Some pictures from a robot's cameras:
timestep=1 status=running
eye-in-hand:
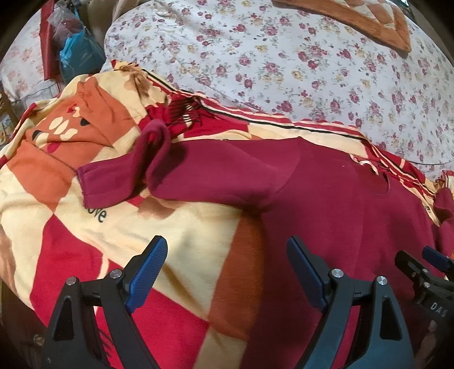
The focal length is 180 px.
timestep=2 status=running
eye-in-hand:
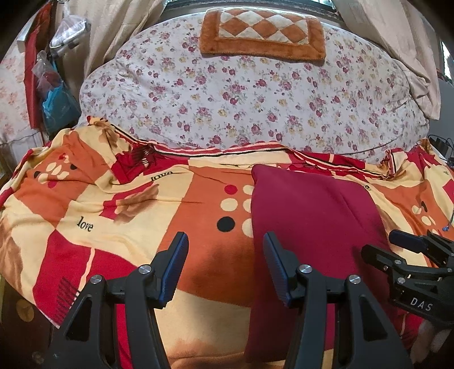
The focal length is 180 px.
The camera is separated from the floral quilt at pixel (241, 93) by 436 mm.
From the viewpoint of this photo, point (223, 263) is 208 mm away.
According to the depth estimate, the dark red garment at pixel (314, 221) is 182 mm from the camera.
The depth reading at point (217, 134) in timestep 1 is 309 mm.
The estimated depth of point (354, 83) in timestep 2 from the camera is 389 mm.
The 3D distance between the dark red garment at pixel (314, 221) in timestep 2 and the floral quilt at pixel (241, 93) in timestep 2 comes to 402 mm.
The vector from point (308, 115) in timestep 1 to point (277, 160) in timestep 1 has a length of 176 mm.
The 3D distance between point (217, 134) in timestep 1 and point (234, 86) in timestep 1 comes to 128 mm.
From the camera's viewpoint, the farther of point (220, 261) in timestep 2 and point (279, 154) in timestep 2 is point (279, 154) in timestep 2.
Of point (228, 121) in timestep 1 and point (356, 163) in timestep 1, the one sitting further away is point (228, 121) in timestep 1.
